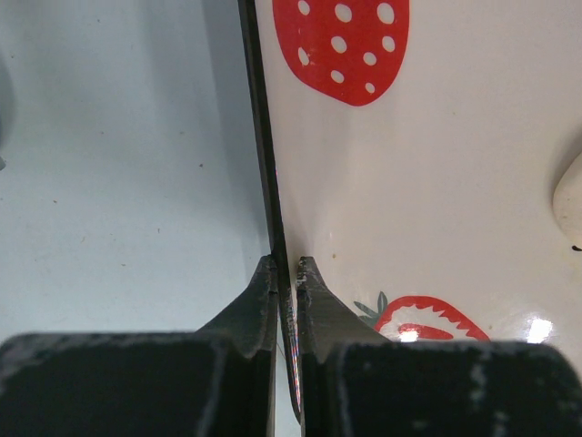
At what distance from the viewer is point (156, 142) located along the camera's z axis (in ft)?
0.468

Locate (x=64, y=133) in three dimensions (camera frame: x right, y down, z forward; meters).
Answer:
(-0.082, -0.031, 0.141)

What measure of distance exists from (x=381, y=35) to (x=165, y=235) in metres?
0.108

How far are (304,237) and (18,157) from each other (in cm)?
11.0

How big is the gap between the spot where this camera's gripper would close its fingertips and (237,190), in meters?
0.036

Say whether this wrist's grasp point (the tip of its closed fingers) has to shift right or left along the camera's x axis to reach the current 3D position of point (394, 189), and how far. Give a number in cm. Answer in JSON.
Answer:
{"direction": "right", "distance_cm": 3.9}

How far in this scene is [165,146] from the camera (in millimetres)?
143

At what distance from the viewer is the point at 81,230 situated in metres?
0.155

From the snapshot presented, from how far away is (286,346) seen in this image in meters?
0.164

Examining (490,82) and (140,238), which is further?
(140,238)

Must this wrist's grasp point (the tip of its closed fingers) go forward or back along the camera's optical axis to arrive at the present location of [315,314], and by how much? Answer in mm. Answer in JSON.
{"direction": "back", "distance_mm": 59}

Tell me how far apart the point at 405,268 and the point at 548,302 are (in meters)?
0.070

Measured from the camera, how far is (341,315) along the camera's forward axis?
0.298 feet

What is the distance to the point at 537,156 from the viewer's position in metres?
0.145

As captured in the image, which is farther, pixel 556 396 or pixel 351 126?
pixel 351 126

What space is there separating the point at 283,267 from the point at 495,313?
0.103m

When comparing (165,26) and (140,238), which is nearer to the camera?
(165,26)

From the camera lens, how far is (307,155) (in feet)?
0.466

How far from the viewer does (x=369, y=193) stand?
149mm

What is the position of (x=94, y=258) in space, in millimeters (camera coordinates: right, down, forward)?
(-81, 16, 160)

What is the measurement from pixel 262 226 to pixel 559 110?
117 millimetres

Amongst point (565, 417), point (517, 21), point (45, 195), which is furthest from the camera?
point (45, 195)

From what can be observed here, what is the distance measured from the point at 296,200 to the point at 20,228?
0.110 meters

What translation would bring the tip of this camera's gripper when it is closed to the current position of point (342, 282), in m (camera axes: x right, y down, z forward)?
(0.022, 0.008, 0.014)

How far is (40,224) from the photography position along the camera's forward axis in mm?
154

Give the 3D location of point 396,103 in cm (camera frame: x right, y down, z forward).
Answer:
(3.7, -4.0, 13.6)

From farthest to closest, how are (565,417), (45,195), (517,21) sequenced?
(45,195) → (517,21) → (565,417)
